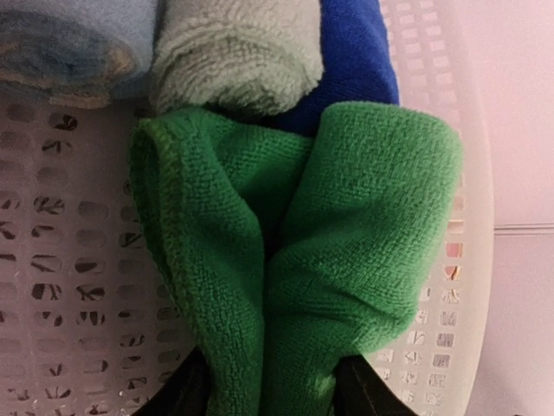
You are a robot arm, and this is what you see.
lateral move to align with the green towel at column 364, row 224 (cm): 2.3 to the right
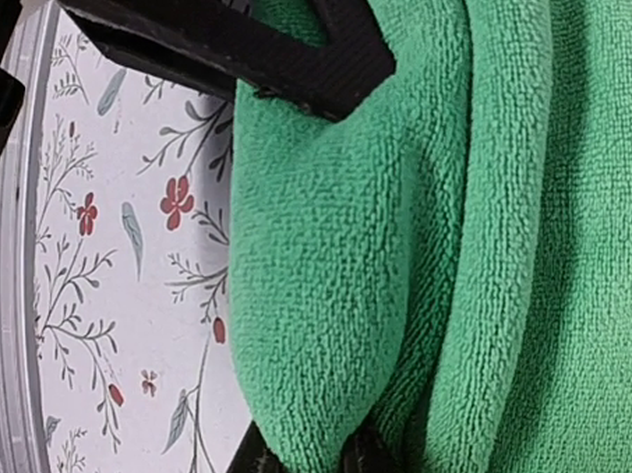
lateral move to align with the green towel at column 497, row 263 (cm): 3.3 to the right
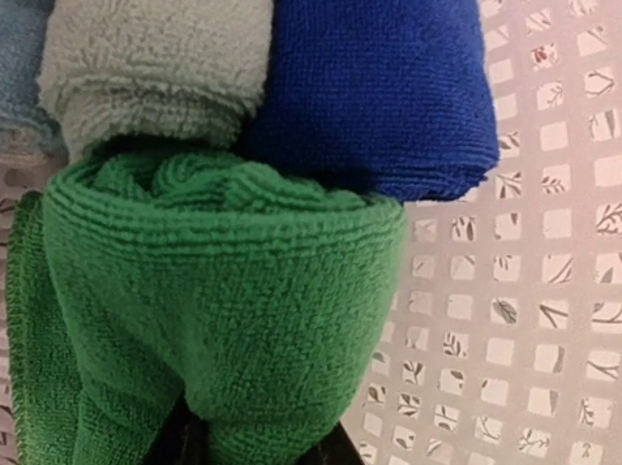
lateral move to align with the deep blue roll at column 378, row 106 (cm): 2.5 to the right
